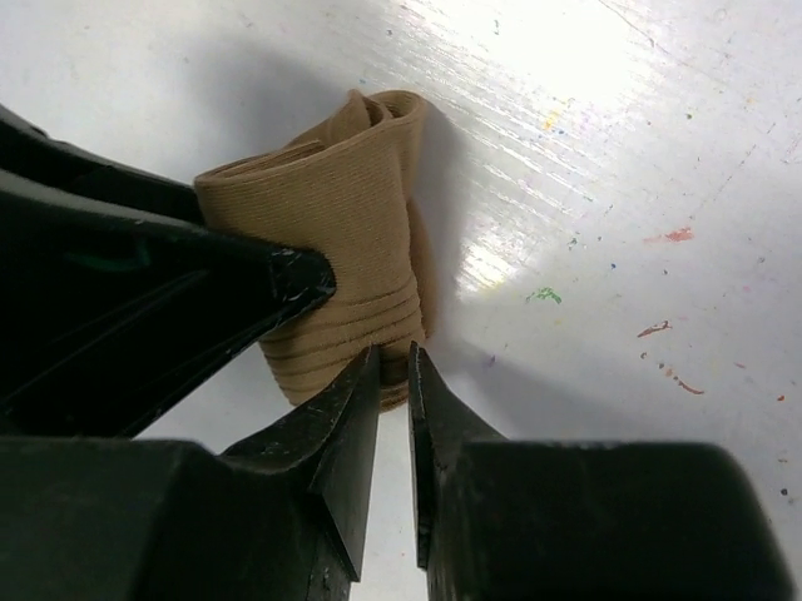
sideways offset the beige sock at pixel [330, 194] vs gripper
Left by 1.6 cm
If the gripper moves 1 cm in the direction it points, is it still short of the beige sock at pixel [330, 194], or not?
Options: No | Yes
Yes
